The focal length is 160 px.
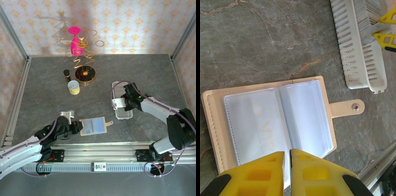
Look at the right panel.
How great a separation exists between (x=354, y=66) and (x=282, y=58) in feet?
0.46

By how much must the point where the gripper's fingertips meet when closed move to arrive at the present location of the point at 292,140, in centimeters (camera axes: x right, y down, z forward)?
(0.1, 0.9, 7.2)

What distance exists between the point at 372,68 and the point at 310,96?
20.2 cm

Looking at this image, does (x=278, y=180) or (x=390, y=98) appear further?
(x=390, y=98)

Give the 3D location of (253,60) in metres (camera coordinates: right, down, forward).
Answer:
(-0.044, -0.037, 0.155)

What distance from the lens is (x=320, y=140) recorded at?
200 mm

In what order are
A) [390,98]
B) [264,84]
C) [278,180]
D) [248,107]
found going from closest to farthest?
[278,180]
[248,107]
[264,84]
[390,98]

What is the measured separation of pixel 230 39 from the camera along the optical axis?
0.14 m

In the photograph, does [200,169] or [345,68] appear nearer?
[200,169]

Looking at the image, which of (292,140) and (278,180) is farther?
(292,140)

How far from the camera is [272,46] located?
17.7cm

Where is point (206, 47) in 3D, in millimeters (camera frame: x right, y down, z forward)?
(-74, -41, 124)

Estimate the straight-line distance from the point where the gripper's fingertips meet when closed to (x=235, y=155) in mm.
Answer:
50

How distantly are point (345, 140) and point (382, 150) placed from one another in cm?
17.0

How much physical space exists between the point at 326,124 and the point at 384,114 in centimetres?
27.1

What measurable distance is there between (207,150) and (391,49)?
0.29 meters

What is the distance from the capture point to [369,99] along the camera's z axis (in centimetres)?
36.1

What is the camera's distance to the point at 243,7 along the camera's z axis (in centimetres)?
15.6

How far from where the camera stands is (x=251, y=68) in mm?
153

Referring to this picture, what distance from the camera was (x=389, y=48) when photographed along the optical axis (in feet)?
0.88

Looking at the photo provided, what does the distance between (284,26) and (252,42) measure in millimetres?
58

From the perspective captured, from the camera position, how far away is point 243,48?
149mm

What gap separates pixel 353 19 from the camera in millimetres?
261

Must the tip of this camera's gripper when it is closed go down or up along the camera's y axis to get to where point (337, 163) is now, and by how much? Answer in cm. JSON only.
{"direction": "down", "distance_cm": 6.0}

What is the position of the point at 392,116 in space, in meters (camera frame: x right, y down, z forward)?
(0.266, 0.052, 0.472)

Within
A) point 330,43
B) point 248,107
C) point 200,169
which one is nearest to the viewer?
point 200,169

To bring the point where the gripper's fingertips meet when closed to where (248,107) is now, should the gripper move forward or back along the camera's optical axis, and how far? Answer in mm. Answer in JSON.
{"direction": "forward", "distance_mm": 40}
